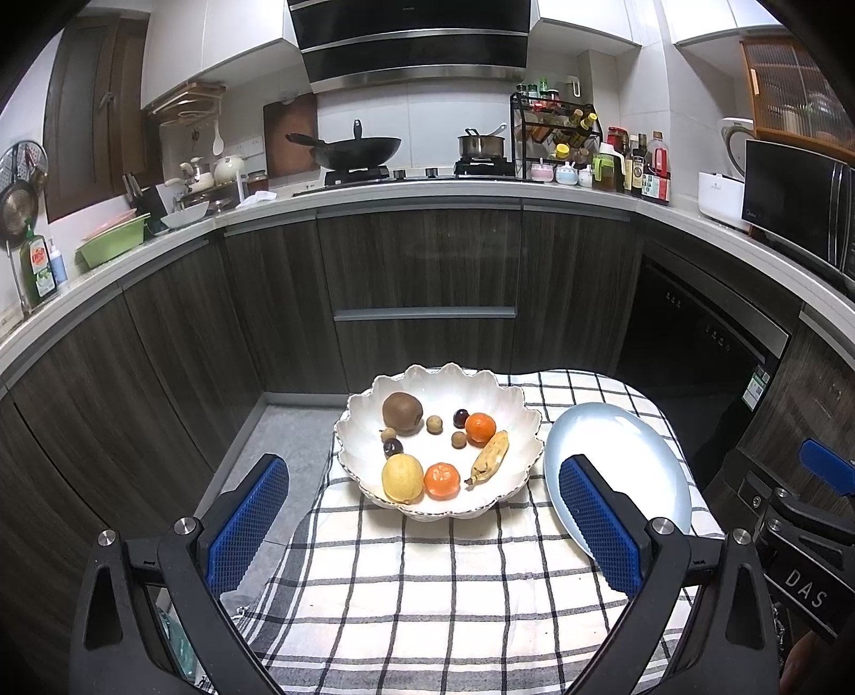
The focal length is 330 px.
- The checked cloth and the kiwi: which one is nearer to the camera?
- The checked cloth.
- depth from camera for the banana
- 428 millimeters.
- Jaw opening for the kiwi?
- 65 millimeters.
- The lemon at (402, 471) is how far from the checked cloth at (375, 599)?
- 162 millimeters.
